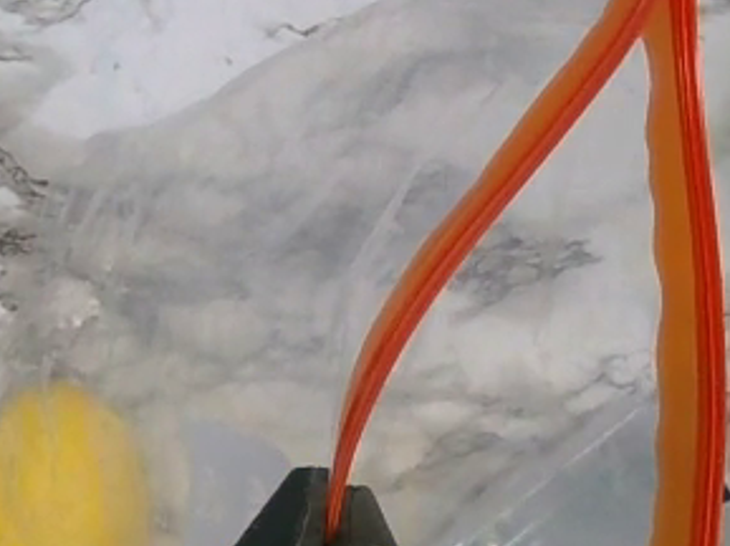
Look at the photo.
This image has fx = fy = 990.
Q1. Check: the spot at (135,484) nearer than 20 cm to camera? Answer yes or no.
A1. No

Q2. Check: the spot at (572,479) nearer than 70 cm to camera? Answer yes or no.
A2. Yes

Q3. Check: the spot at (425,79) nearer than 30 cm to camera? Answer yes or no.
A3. No

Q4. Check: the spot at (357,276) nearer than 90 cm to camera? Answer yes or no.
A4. Yes

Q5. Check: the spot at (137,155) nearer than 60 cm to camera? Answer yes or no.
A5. Yes

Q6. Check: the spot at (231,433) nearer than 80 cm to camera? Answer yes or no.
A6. Yes

